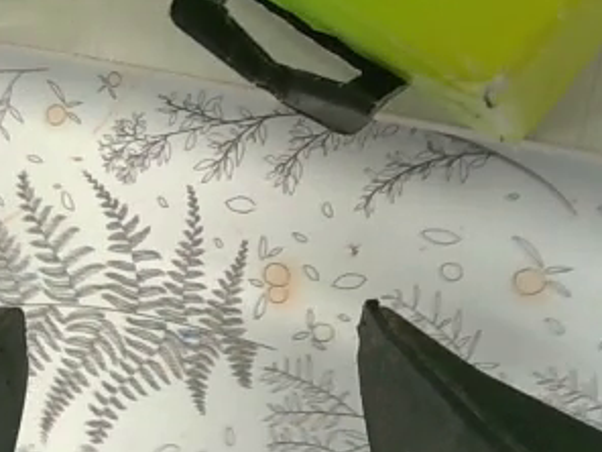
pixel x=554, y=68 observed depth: 15.3 centimeters
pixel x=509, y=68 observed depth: 13.5 centimeters
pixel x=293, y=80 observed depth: 16.6 centimeters
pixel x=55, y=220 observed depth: 29.3 centimeters
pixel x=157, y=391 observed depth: 27.9 centimeters
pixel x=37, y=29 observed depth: 21.9 centimeters
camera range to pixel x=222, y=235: 27.4 centimeters
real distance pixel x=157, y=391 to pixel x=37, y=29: 13.1 centimeters
